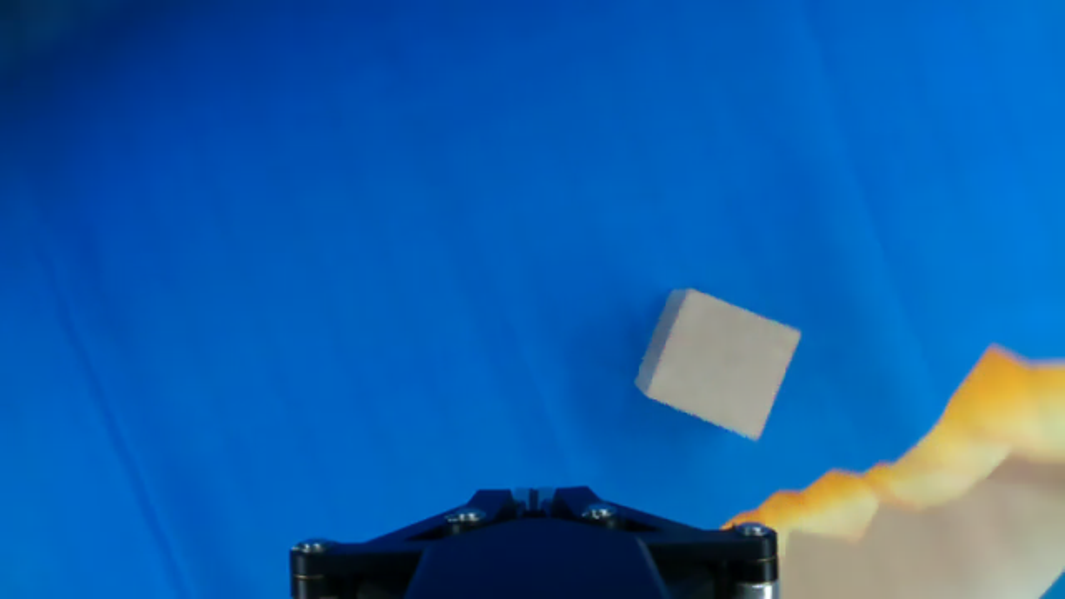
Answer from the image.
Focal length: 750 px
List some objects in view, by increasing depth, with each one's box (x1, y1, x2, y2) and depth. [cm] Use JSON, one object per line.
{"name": "beige wooden cube", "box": [636, 290, 800, 439], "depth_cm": 37.1}
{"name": "orange and beige object", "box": [727, 346, 1065, 599], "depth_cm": 42.0}

